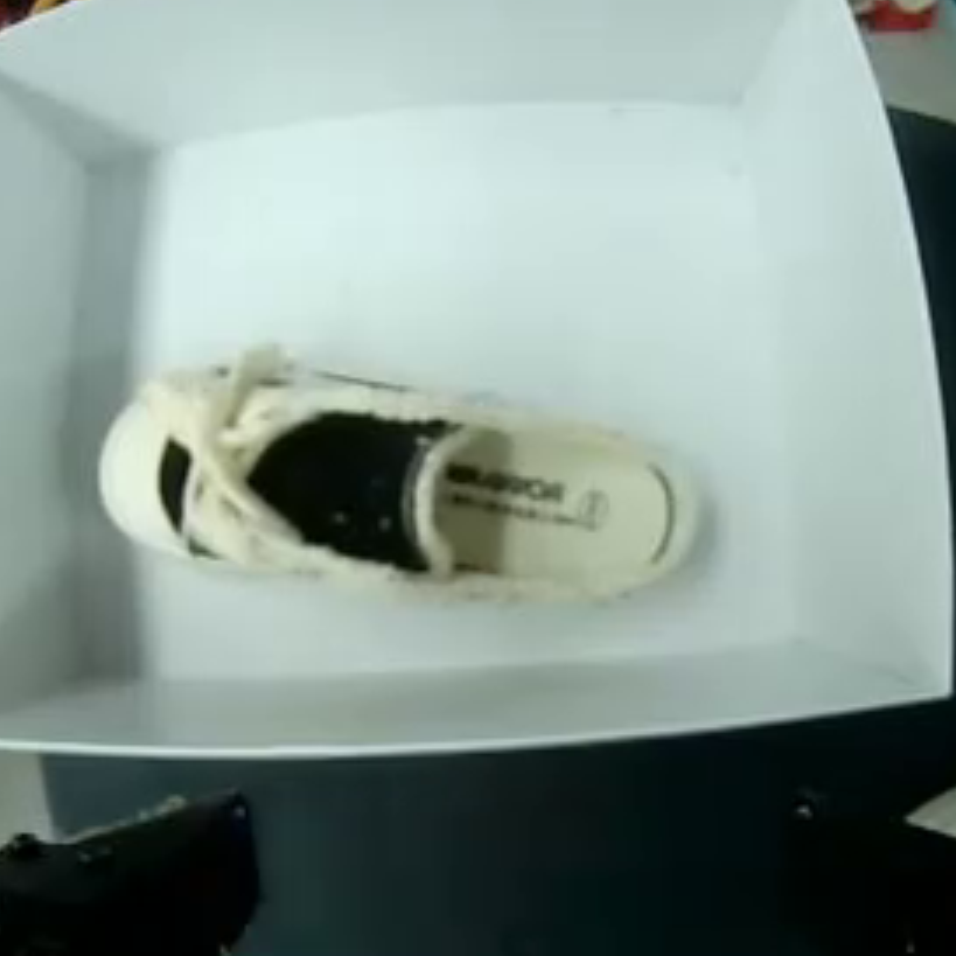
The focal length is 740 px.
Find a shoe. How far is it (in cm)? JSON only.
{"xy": [260, 463], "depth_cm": 27.7}
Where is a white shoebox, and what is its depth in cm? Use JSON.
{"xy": [562, 166], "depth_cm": 34.0}
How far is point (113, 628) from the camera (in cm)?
33.8
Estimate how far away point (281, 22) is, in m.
0.25
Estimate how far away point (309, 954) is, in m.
0.34
